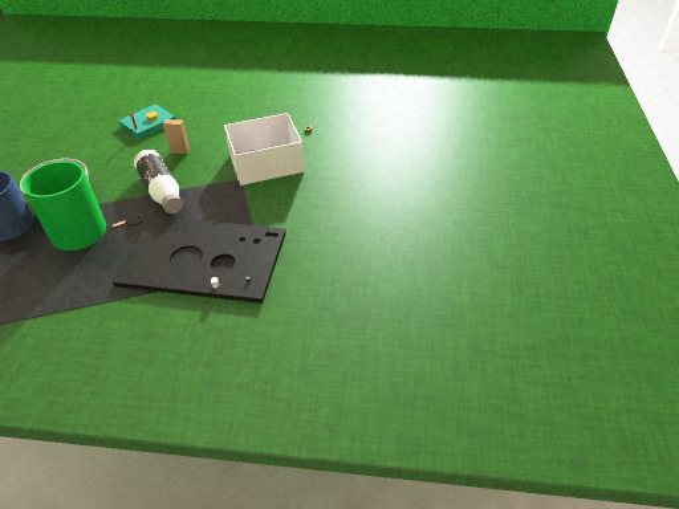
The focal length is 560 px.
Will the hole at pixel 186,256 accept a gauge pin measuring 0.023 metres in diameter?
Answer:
Yes.
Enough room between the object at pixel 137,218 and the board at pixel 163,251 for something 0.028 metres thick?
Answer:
No.
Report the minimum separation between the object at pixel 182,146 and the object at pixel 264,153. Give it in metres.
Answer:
0.078
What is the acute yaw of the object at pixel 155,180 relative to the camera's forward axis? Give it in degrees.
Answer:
29
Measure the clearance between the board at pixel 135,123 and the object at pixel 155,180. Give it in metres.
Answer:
0.114
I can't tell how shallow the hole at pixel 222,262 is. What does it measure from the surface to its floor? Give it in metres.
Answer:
0.008
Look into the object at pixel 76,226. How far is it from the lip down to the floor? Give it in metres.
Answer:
0.101
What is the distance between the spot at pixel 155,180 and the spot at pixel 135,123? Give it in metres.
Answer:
0.227
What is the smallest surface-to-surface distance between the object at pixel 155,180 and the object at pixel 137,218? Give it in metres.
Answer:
0.031
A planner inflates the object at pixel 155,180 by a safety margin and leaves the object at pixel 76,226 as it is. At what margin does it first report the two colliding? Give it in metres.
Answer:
0.080
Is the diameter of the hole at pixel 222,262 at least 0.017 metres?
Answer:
Yes.
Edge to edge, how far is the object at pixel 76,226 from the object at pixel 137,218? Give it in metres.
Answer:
0.009
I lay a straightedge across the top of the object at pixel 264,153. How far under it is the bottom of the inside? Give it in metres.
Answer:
0.061
